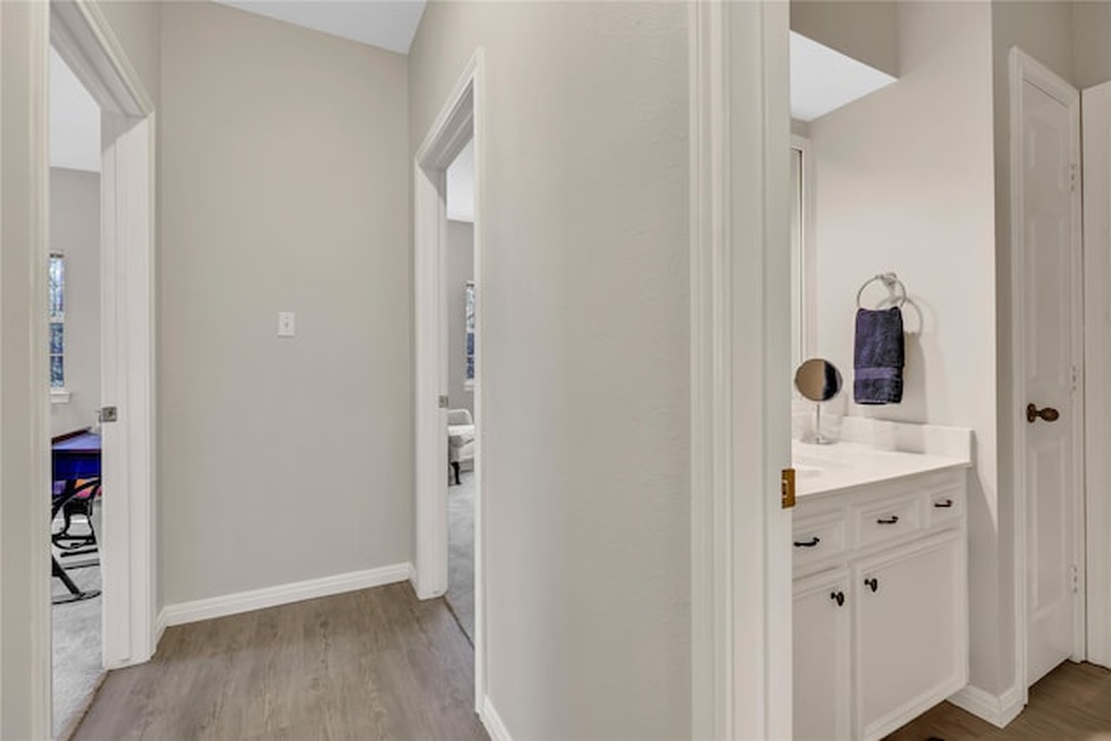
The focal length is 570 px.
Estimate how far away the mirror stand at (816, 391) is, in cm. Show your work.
Edges: (822, 358), (805, 441)
Physical size ≈ 31.9 cm
Size in pixels = sqrt((822 - 805)^2 + (441 - 358)^2) = 85 px
Distance from the camera = focal length * physical size / size in pixels = 570 * 31.9 / 85 = 213.9 cm
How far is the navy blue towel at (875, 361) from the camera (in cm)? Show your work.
Edges: (879, 309), (878, 405)
Physical size ≈ 33.8 cm
Size in pixels = sqrt((879 - 878)^2 + (405 - 309)^2) = 96 px
Distance from the camera = focal length * physical size / size in pixels = 570 * 33.8 / 96 = 200.7 cm
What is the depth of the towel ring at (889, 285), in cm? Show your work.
Edges: (855, 297), (908, 297)
Physical size ≈ 19.0 cm
Size in pixels = 908 - 855 = 53 px
Distance from the camera = focal length * physical size / size in pixels = 570 * 19.0 / 53 = 204.3 cm
